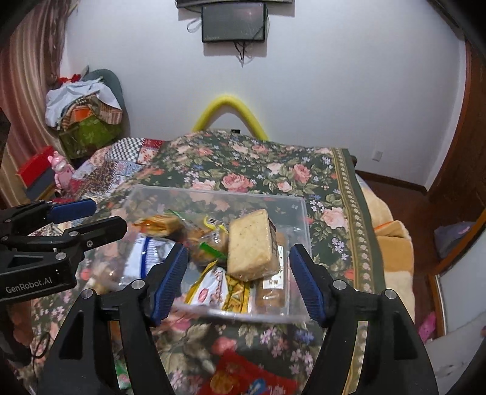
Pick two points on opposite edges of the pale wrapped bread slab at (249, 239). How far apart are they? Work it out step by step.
Actual span ≈ 8.1 cm
Edge pixels: (247, 214), (254, 280)
Span in pixels = √((254 - 247)² + (280 - 214)²) = 66 px
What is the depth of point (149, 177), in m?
0.395
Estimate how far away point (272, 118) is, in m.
1.230
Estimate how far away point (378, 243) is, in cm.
25.8
